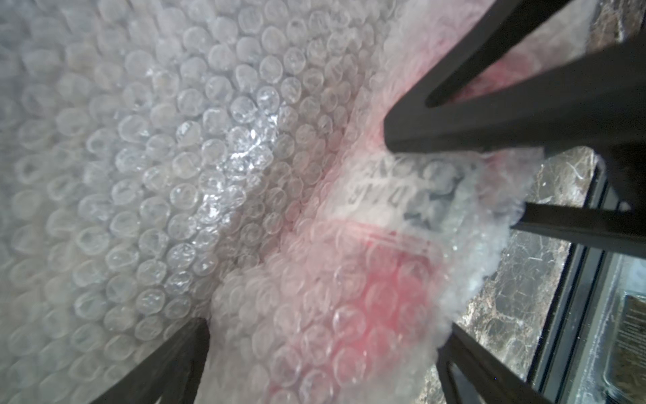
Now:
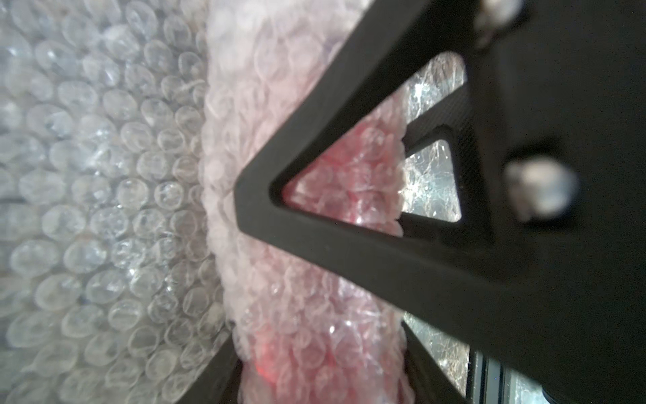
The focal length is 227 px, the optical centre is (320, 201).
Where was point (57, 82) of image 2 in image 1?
out of view
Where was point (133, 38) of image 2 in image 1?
out of view
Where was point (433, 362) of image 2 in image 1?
on the gripper
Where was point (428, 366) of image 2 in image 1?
on the gripper
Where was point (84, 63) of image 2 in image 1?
out of view
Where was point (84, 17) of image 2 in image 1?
out of view
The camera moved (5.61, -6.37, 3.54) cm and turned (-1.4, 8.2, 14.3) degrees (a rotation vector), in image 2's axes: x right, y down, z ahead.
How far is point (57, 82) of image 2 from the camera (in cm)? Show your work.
In image 1: out of view, so can't triangulate
Depth ≈ 7.3 cm
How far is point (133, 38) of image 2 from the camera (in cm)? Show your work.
In image 1: out of view, so can't triangulate
Depth ≈ 8.2 cm
